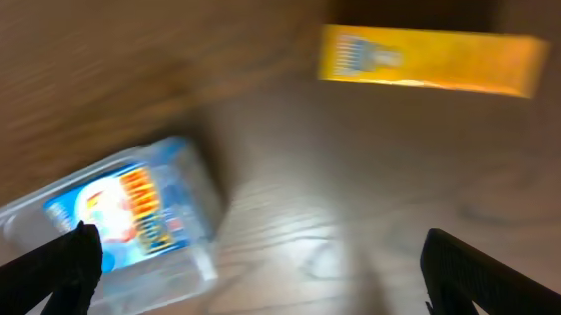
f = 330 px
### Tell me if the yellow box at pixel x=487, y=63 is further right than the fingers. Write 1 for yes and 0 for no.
1

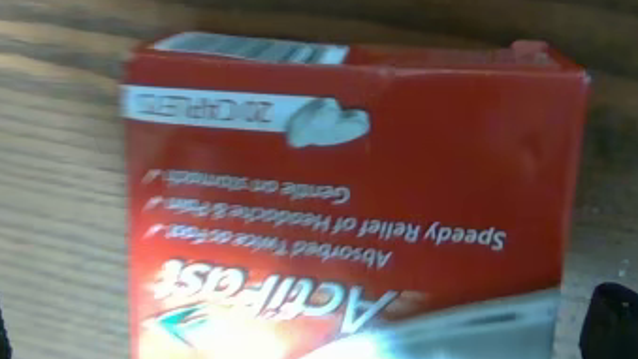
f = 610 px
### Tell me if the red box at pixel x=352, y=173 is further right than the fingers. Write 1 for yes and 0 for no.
1

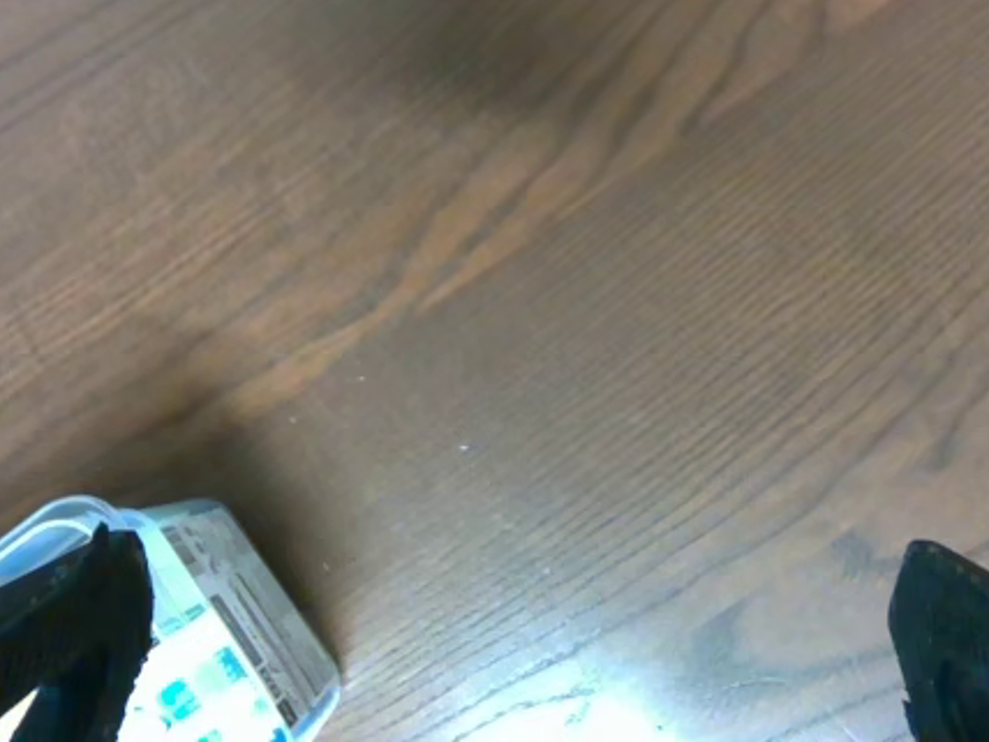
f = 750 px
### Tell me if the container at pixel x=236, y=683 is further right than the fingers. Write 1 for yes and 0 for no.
0

